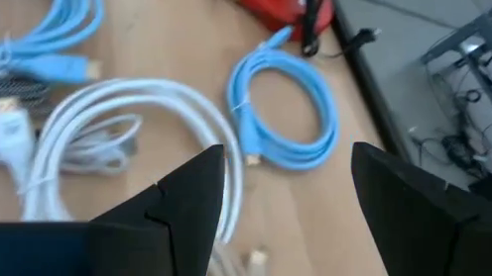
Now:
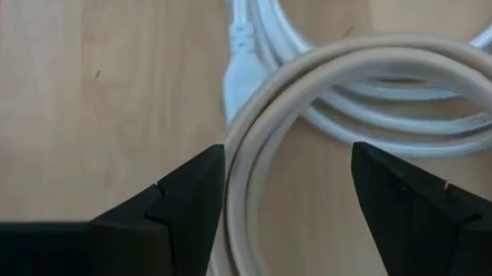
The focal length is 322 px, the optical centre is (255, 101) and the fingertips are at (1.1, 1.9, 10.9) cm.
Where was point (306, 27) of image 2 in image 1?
[79, 213]
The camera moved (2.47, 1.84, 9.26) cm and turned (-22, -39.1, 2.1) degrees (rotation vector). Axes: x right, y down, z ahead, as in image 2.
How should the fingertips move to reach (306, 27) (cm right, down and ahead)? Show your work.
In image 1: (79, 213)
Lens distortion: small
With the camera's turn undone = (79, 213) rotated by (22, 39.1, -2.1) degrees = (321, 78)
Shift in y = 78 - 27 = 51 px
Pixels from centre = 78 - 101 = -23 px
Depth = (focal length * move down - pixels from centre * move ahead) / shift = (322 * 1.84 - (-23) * 9.26) / 51 = (592.48 - (-212.98)) / 51 = 805.46 / 51 = 15.8 cm
Right of the camera = (x - centre x) * depth / focal length = (306 - 255) * 15.8 / 322 = 2.5 cm
Down from the camera = (y - centre y) * depth / focal length = (27 - 101) * 15.8 / 322 = -3.6 cm
Offset = (right, down, depth) - fingertips = (2.5, -3.6, 15.8) - (1.1, 1.9, 10.9) = (1.4, -5.5, 4.9) cm
Is that point where the fingertips would close? no
